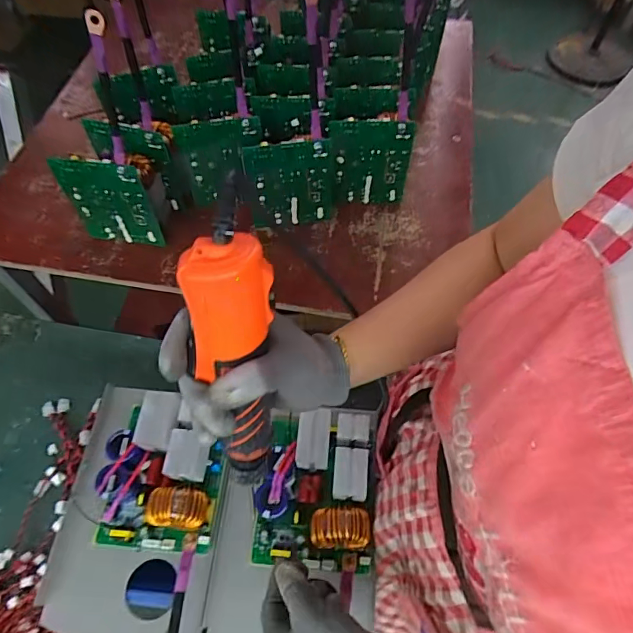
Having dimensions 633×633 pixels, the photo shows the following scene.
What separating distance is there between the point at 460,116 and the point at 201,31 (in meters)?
0.480

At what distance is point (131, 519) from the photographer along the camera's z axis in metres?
0.481

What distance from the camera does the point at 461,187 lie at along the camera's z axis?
771mm

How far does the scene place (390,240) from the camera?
0.710 m

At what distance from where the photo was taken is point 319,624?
1.102 feet

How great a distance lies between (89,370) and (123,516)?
0.256 meters

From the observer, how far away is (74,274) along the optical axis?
672 millimetres

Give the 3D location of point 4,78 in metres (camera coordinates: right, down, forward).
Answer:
(-0.544, -0.414, 0.785)

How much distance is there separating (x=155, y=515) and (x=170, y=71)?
0.601m

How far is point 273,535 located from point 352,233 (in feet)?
1.443

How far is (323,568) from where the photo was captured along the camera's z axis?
455mm

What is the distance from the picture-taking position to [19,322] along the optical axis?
670 mm

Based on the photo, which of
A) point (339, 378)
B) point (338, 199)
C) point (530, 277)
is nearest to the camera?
point (530, 277)

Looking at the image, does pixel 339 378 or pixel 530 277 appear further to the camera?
pixel 339 378

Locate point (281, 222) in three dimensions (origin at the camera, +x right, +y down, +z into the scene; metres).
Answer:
(-0.055, -0.147, 0.707)

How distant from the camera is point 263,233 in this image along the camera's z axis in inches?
27.55

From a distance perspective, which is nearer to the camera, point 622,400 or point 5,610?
point 622,400

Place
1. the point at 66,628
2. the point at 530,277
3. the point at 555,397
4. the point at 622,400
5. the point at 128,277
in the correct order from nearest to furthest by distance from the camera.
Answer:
1. the point at 622,400
2. the point at 555,397
3. the point at 530,277
4. the point at 66,628
5. the point at 128,277

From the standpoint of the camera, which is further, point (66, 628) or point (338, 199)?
point (338, 199)

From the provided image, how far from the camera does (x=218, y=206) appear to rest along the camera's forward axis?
722mm

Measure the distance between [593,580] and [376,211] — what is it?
0.631 m

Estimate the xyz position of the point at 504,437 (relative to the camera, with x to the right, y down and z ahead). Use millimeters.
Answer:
(89, 58, 214)

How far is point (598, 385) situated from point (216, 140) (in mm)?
574
